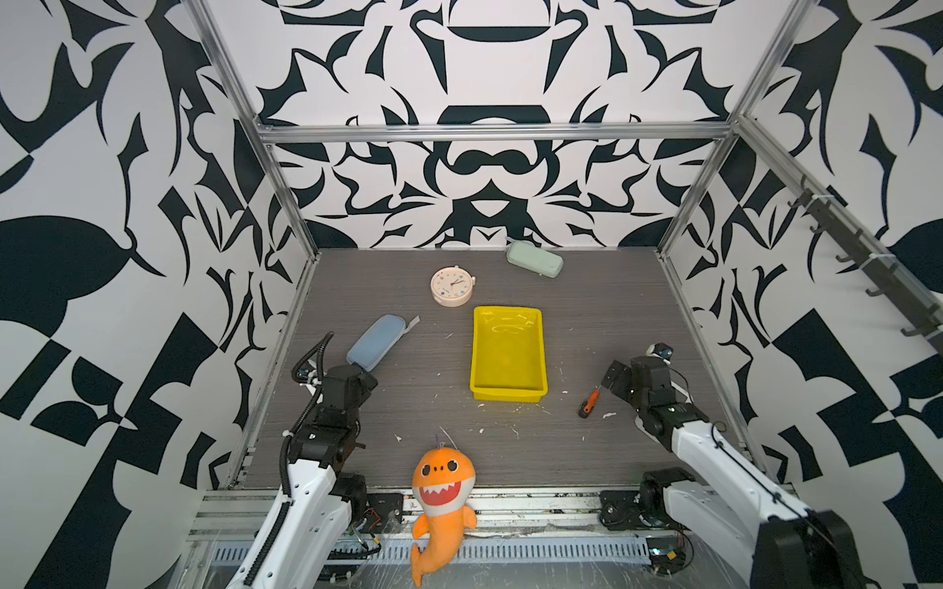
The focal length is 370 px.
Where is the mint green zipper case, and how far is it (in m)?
(548, 263), 1.174 m
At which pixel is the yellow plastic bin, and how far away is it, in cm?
(508, 357), 99.4 cm
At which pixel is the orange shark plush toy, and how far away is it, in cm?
(444, 478), 71.5 cm
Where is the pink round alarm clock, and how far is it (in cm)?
(452, 286), 110.2 cm
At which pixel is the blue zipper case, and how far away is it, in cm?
(377, 342), 98.6 cm
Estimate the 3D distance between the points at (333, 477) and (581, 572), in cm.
49.8
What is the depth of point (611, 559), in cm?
70.4
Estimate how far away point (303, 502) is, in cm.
49.8
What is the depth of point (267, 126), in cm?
93.6
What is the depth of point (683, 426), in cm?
58.9
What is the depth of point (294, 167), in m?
1.036
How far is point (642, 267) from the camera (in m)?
1.218
